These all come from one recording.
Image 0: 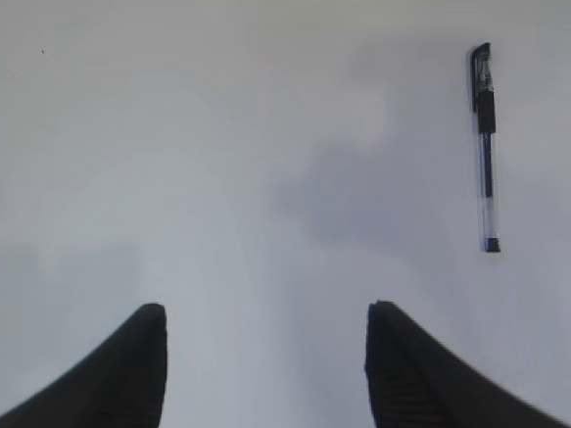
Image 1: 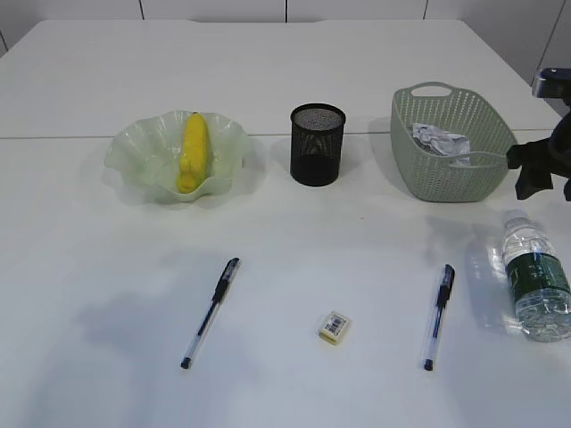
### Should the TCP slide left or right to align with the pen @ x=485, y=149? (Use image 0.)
right

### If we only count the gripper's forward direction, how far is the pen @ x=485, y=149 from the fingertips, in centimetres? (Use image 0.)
~22.6 cm

